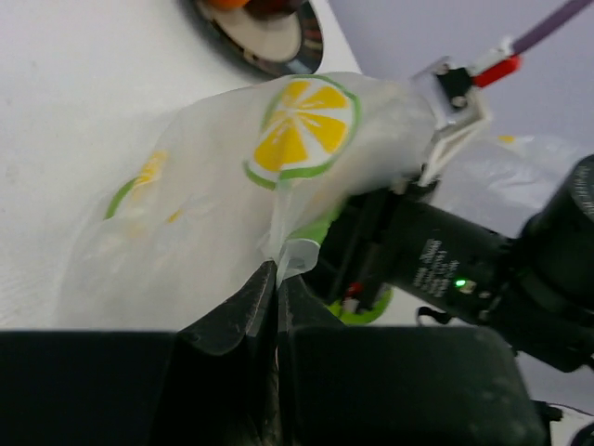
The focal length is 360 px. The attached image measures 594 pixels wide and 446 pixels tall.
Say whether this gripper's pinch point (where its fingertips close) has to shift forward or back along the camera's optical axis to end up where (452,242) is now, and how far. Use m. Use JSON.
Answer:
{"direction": "forward", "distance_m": 0.053}

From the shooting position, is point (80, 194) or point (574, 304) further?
point (80, 194)

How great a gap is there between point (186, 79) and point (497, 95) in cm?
44.9

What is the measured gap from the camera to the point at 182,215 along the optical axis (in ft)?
0.878

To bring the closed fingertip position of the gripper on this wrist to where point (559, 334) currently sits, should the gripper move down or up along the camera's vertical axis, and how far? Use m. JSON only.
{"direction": "down", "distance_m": 0.037}

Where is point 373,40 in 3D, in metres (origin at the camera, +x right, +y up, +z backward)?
(0.136, 0.317, -0.606)

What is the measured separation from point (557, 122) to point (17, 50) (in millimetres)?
630

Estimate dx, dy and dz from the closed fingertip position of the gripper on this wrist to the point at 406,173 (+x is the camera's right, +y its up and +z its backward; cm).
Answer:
(6.9, 4.8, -5.1)

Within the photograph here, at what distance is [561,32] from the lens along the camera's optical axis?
0.467 m

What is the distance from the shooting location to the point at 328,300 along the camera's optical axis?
22.8 cm

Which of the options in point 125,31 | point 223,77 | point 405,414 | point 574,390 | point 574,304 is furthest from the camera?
point 574,390

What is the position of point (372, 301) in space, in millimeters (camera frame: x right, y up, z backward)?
(49, -45, -223)

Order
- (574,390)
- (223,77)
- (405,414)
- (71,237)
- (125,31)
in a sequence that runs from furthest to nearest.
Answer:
(574,390) > (223,77) > (125,31) > (71,237) > (405,414)

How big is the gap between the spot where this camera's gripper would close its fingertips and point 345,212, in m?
0.085

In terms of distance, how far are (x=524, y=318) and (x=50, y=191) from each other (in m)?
0.313

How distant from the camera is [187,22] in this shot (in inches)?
15.64

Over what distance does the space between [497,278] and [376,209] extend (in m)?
0.074

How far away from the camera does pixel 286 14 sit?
44.4 centimetres

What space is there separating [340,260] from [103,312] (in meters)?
0.167

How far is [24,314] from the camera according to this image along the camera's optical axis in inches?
8.98

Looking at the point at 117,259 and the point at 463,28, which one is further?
the point at 463,28

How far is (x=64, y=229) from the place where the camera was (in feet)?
0.844

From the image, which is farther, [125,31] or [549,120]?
[549,120]

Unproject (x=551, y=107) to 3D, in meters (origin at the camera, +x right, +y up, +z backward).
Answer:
(0.364, 0.171, -0.503)

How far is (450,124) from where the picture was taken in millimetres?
196

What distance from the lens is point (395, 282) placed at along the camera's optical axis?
22.1 centimetres

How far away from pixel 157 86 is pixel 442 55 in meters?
0.440
